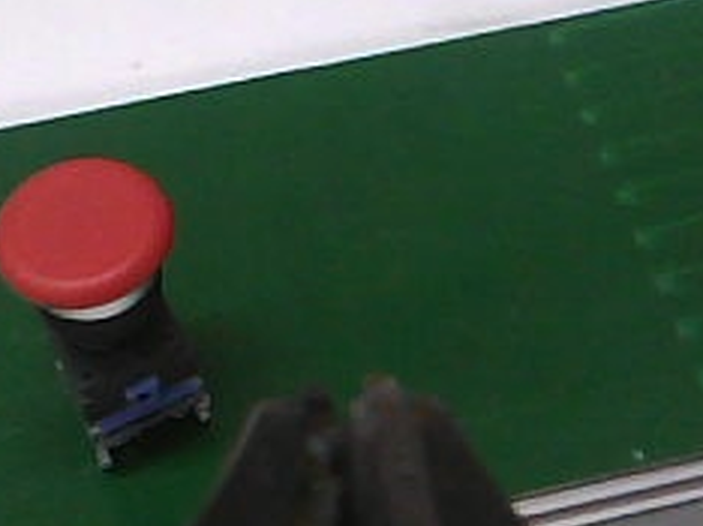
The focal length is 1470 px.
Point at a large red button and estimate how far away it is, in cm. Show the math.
Location: (85, 226)
Endpoints: (23, 293), (142, 174)
Size in pixels = √((142 − 23)² + (293 − 174)²) = 168 px
Physical size ≈ 3.6 cm
Depth = focal length × physical size ÷ size in pixels = 1470 × 3.6 ÷ 168 = 31.5 cm
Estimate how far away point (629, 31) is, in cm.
43.4
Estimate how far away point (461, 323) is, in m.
0.376
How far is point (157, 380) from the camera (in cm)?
34.0
